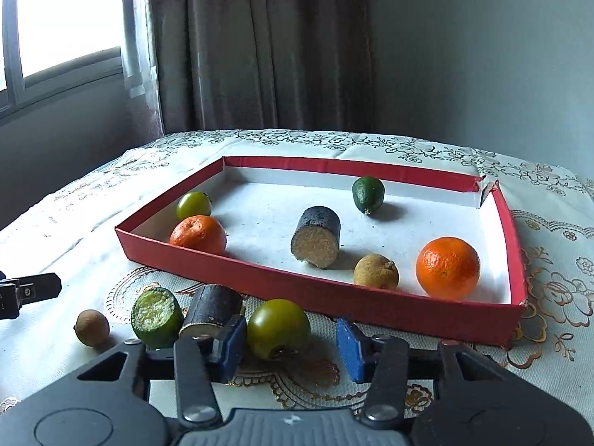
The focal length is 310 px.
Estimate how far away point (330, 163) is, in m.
0.330
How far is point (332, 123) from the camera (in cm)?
113.0
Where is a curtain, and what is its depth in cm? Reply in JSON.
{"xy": [252, 55], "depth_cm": 76.6}
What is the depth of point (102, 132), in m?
0.753
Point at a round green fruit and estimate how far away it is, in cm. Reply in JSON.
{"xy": [277, 328], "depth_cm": 15.1}
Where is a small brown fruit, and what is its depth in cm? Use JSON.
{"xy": [92, 327], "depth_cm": 16.8}
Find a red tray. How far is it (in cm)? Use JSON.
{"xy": [335, 299], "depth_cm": 17.3}
